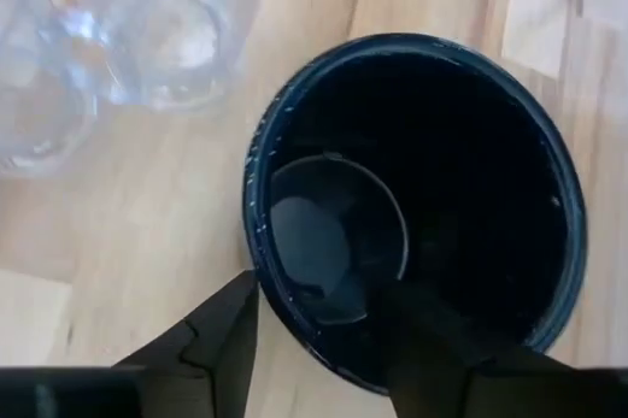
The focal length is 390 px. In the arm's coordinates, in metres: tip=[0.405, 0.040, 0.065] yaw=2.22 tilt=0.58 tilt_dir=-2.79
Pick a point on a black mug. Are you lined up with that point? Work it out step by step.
Black mug: at (417, 210)
Spot straight below the gripper: (274, 288)
Error right in the image ≈ 0.054 m
Error up in the image ≈ 0.032 m
Image right, in the arm's axes = (cos(yaw), sin(yaw)) = (cos(2.22), sin(2.22)) = (-0.605, 0.797)
Image up, in the arm's axes = (-sin(yaw), cos(yaw)) = (-0.797, -0.605)
Move = error right × image right + error up × image up = 0.054 × (-0.605, 0.797) + 0.032 × (-0.797, -0.605) = (-0.058, 0.024) m
Goal = tip + move = (0.405, 0.040) + (-0.058, 0.024) = (0.347, 0.064) m
Distance to move = √((-0.058)² + 0.024²) = 0.063 m
Lined up (within 0.02 m)? 0.063 ≥ 0.02, so no
